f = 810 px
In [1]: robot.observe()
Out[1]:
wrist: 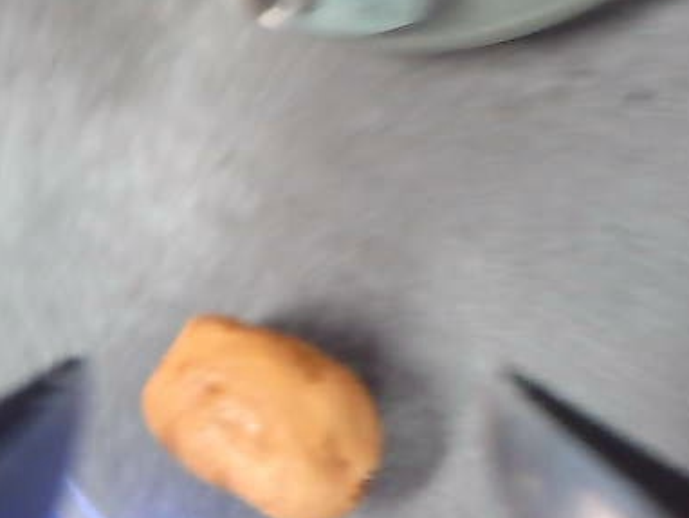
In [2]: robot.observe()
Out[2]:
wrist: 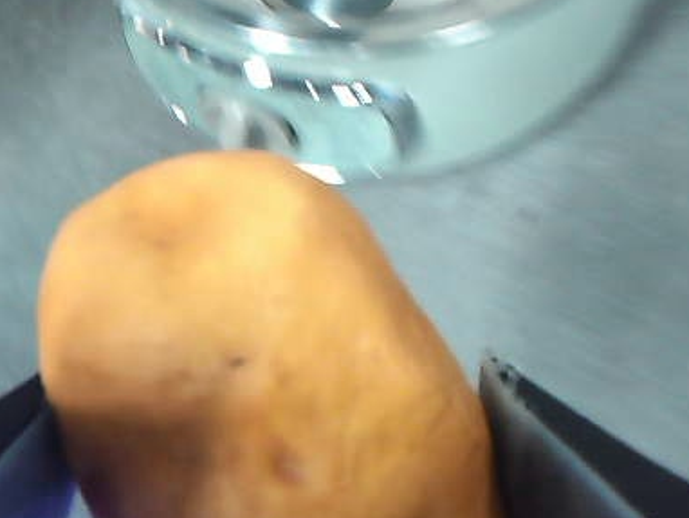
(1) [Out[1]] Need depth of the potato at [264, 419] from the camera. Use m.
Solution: 0.269
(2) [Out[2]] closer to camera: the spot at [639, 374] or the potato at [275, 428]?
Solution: potato at [275, 428]
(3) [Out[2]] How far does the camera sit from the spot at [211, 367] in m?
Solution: 0.094
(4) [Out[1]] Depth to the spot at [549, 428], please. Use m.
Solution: 0.122
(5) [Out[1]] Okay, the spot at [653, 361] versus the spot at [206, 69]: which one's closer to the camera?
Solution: spot at [653, 361]
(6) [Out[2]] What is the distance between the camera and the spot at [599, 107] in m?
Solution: 0.384
